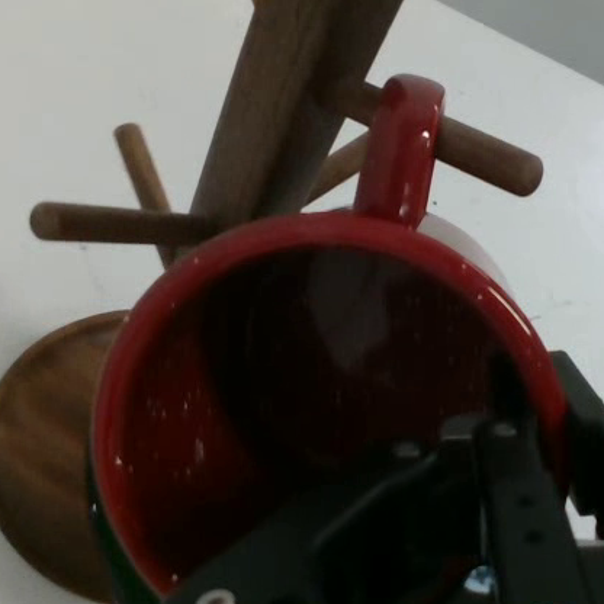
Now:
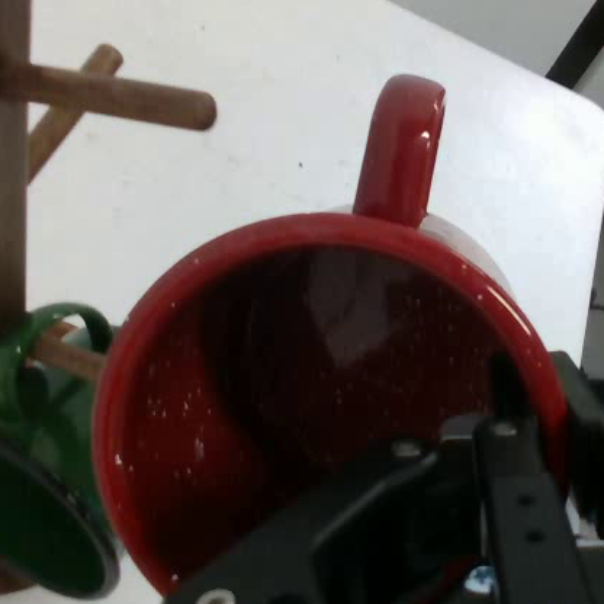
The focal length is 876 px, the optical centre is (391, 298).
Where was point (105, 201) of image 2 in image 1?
hidden
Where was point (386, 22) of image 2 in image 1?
[503, 57]
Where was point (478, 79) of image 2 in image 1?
[596, 115]
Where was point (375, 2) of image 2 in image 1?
[491, 36]
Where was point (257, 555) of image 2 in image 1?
on the gripper
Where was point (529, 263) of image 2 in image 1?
out of view
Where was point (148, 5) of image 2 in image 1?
hidden
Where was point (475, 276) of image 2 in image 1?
moved
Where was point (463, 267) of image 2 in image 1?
moved
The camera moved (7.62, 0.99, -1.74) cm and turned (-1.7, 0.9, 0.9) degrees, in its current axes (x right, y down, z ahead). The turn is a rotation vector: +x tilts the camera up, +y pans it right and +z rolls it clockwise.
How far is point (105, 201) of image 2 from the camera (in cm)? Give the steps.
Same point in image 1: hidden, so can't triangulate
Depth by eye ~ 51.7 cm
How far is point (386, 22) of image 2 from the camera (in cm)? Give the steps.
Same point in image 1: (503, 57)
Lens distortion: small
With the camera's turn undone = (503, 57) rotated by (1.7, -0.9, -0.9) degrees = (486, 28)
Parallax in x = 486 - 386 = 100 px
Pixels from centre = 486 - 391 = 95 px
Depth = (focal length * move right - pixels from centre * move ahead) / parallax = (876 * 7.62 - 95 * (-1.74)) / 100 = (6675.12 - (-165.3)) / 100 = 6840.42 / 100 = 68.4 cm
